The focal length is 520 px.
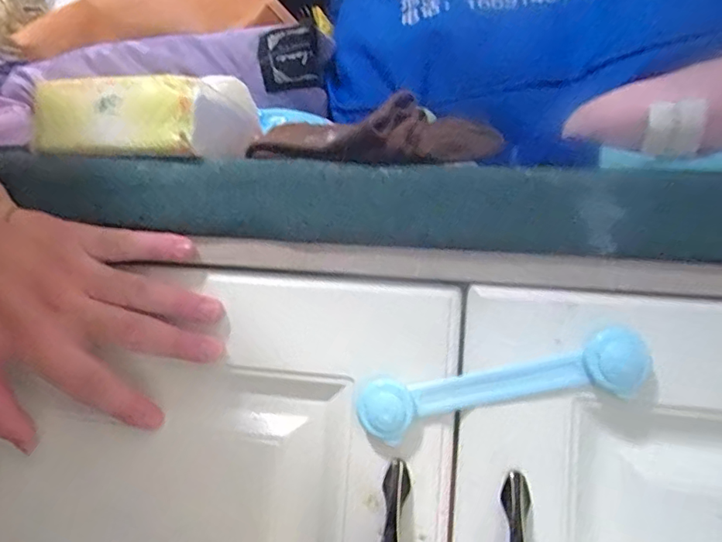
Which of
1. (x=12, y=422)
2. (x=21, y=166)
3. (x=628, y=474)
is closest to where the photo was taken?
(x=628, y=474)

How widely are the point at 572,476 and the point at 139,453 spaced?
0.862ft

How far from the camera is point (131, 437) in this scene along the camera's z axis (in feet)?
1.079

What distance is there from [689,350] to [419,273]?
15.3 cm

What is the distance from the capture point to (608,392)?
0.281m

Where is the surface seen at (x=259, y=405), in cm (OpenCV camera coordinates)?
(-6.3, 8.3, 32.0)

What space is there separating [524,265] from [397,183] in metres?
0.088

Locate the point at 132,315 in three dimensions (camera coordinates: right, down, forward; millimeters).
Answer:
(-138, 27, 313)

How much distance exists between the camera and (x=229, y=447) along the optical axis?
1.049 ft

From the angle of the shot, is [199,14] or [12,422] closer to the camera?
[12,422]

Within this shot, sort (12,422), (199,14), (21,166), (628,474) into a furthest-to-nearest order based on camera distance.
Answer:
(199,14), (21,166), (12,422), (628,474)

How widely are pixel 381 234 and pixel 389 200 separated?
0.021 meters

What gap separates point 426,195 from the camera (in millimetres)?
305

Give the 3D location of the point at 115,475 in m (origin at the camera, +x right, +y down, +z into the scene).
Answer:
(-0.157, 0.130, 0.329)

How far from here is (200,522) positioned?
320mm

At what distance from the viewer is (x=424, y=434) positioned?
297 mm

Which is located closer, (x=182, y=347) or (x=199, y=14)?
(x=182, y=347)

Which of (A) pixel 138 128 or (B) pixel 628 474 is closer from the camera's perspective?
(B) pixel 628 474

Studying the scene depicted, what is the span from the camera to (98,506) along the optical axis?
0.328m

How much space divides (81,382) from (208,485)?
9.9 centimetres

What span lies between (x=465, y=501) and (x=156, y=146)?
0.286 m

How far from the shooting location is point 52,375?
0.302 m

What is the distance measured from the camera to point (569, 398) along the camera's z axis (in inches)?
11.23
